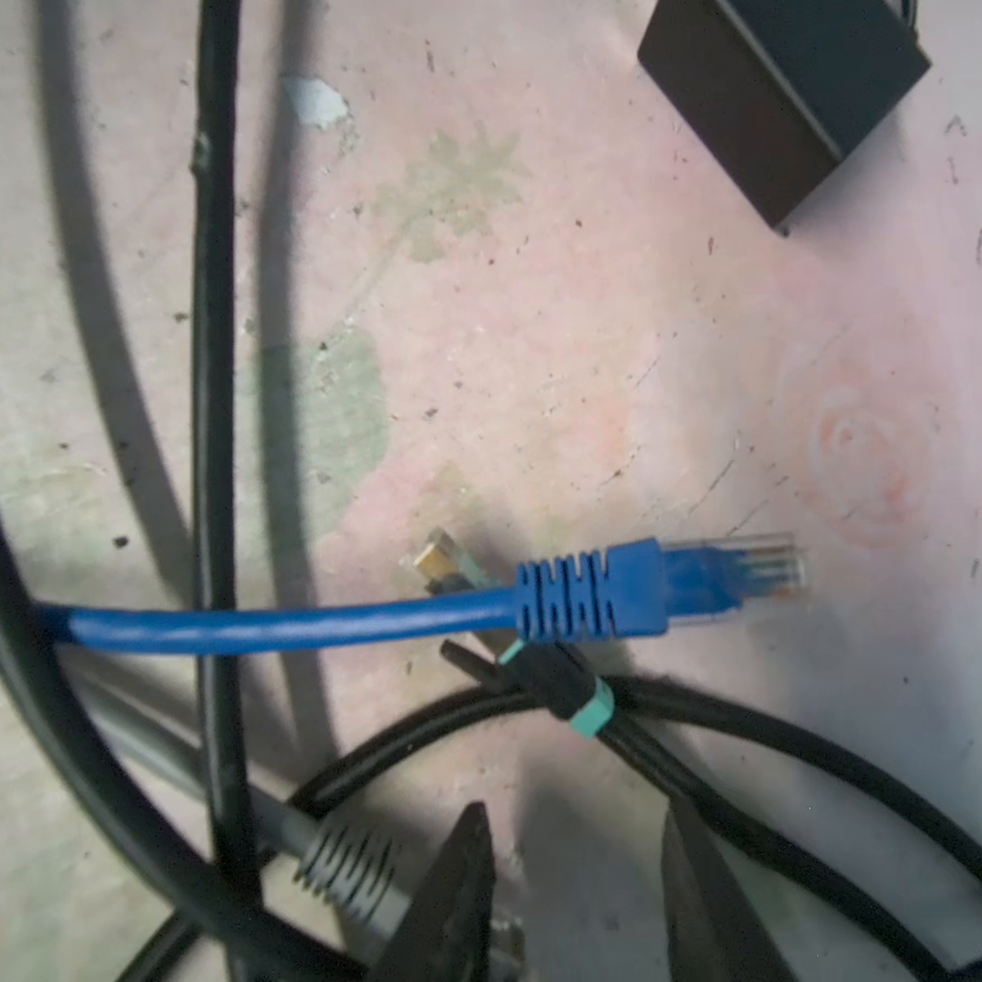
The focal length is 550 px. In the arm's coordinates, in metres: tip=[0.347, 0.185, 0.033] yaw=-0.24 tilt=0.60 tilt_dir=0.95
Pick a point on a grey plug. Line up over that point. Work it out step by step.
Grey plug: pixel (348, 868)
Going straight down, the gripper lands at: (540, 786)
Offset right in the image ~ -0.035 m
Offset up in the image ~ -0.004 m
Image right, in the arm's axes = (cos(yaw), sin(yaw)) = (cos(-0.24), sin(-0.24)) = (0.971, -0.238)
Image up, in the arm's axes = (-sin(yaw), cos(yaw)) = (0.238, 0.971)
Move = offset right * image right + offset up * image up = -0.035 * (0.971, -0.238) + (-0.004) * (0.238, 0.971) = (-0.035, 0.004) m
Goal = tip + move = (0.347, 0.185) + (-0.035, 0.004) = (0.312, 0.189) m
Distance to move = sqrt((-0.035)**2 + 0.004**2) = 0.035 m
Lined up before moving (within 0.02 m)? 0.035 >= 0.02, so no
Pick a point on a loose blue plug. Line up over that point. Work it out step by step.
Loose blue plug: pixel (663, 586)
Going straight down, the gripper lands at: (540, 786)
Offset right in the image ~ 0.010 m
Offset up in the image ~ 0.039 m
Image right, in the arm's axes = (cos(yaw), sin(yaw)) = (cos(-0.24), sin(-0.24)) = (0.971, -0.238)
Image up, in the arm's axes = (-sin(yaw), cos(yaw)) = (0.238, 0.971)
Move = offset right * image right + offset up * image up = 0.010 * (0.971, -0.238) + 0.039 * (0.238, 0.971) = (0.019, 0.035) m
Goal = tip + move = (0.347, 0.185) + (0.019, 0.035) = (0.366, 0.220) m
Distance to move = sqrt(0.019**2 + 0.035**2) = 0.040 m
Lined up before moving (within 0.02 m)? 0.040 >= 0.02, so no
